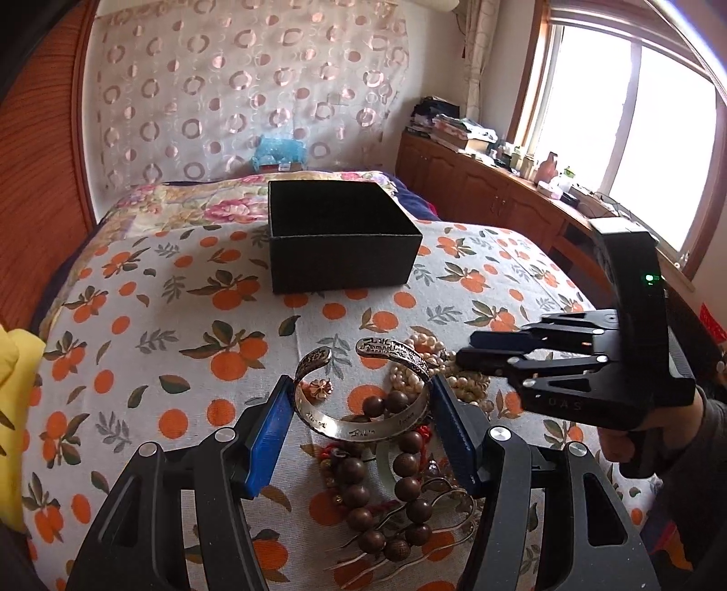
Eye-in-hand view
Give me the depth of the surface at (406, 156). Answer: 197.9 cm.
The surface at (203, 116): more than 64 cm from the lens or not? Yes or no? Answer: Yes.
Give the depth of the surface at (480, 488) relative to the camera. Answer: 6.0 cm.
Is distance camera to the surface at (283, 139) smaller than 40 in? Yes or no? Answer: No.
